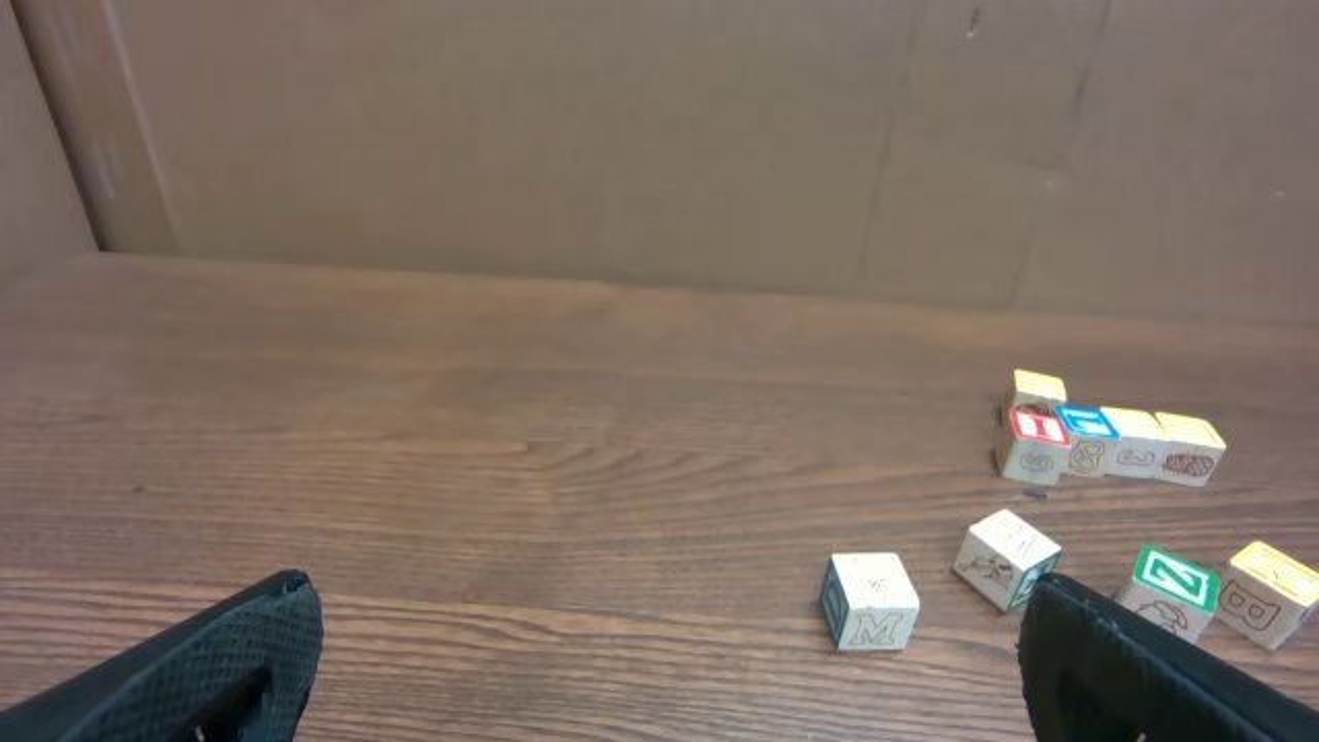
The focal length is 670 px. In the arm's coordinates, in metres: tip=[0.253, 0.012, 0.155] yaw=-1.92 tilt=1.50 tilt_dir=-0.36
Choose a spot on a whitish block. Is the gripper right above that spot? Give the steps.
Whitish block: at (868, 594)
Spot straight below the gripper: below the image
Offset right in the image ≈ 0.096 m
Offset up in the image ≈ 0.129 m
Image right, in the arm's axes = (cos(yaw), sin(yaw)) = (cos(-1.92), sin(-1.92)) = (-0.342, -0.940)
Image up, in the arm's axes = (-sin(yaw), cos(yaw)) = (0.940, -0.342)
Move = offset right × image right + offset up × image up = 0.096 × (-0.342, -0.940) + 0.129 × (0.940, -0.342) = (0.088, -0.134) m
Goal = tip + move = (0.253, 0.012) + (0.088, -0.134) = (0.341, -0.122) m
Distance to move = √(0.088² + (-0.134)²) = 0.160 m
Lined up (within 0.02 m)? 0.160 ≥ 0.02, so no
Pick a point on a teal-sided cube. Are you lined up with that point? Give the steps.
Teal-sided cube: at (1169, 594)
Spot straight below the gripper: below the image
Offset right in the image ≈ 0.229 m
Offset up in the image ≈ 0.133 m
Image right, in the arm's axes = (cos(yaw), sin(yaw)) = (cos(-1.92), sin(-1.92)) = (-0.342, -0.940)
Image up, in the arm's axes = (-sin(yaw), cos(yaw)) = (0.940, -0.342)
Move = offset right × image right + offset up × image up = 0.229 × (-0.342, -0.940) + 0.133 × (0.940, -0.342) = (0.047, -0.261) m
Goal = tip + move = (0.253, 0.012) + (0.047, -0.261) = (0.300, -0.249) m
Distance to move = √(0.047² + (-0.261)²) = 0.265 m
Lined up (within 0.02 m)? 0.265 ≥ 0.02, so no
